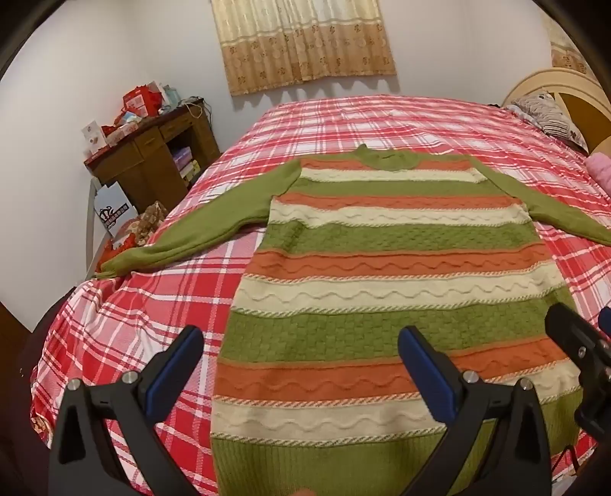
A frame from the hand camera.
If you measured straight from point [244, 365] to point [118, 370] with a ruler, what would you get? Looks like 15.8cm.
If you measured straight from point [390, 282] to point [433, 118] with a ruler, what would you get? Looks like 76.2cm.
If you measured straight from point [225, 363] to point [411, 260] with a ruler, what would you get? Looks like 20.3cm.
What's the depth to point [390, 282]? Estimated at 20.7cm.
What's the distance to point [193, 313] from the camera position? Point [193, 313] sits about 22.7cm away.
